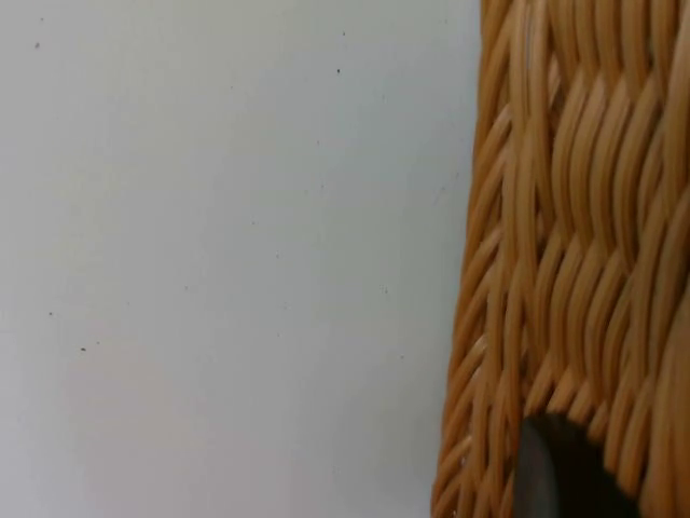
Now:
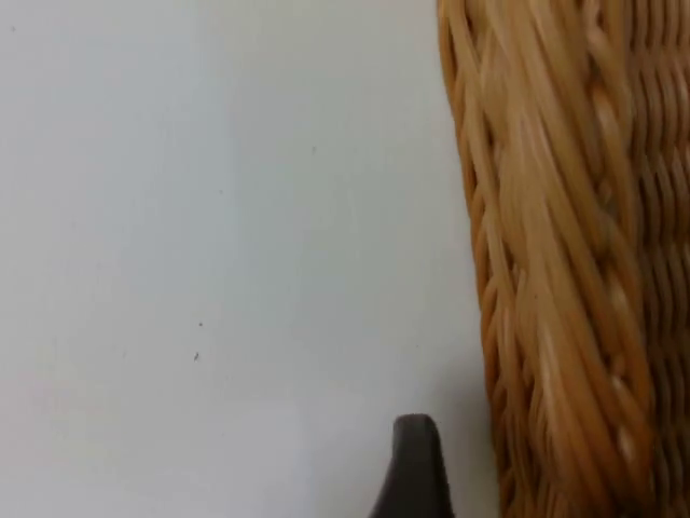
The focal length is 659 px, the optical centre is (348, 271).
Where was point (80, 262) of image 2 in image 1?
out of view
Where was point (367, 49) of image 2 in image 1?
out of view
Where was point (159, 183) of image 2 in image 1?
out of view
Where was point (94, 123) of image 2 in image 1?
out of view
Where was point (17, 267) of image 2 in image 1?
out of view
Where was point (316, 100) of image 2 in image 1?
out of view
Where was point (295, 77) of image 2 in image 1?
out of view
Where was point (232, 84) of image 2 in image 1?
out of view
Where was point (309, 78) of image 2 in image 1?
out of view
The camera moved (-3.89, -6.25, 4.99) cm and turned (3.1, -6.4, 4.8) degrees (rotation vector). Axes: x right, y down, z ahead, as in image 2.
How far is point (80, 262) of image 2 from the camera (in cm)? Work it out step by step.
Match in image 1: out of view, so can't triangulate
Estimated depth: about 13.6 cm
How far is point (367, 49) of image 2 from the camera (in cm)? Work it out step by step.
Match in image 1: out of view, so can't triangulate
Estimated depth: about 15.6 cm
